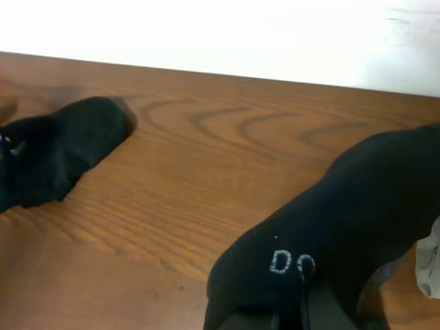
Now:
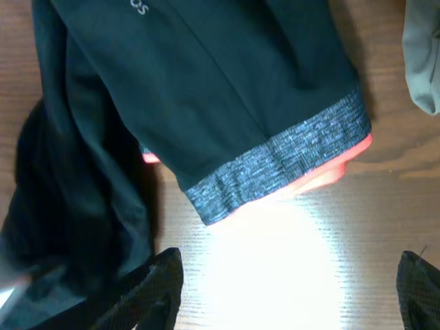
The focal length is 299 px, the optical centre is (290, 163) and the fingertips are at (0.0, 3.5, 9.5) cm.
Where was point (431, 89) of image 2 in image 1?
[429, 282]
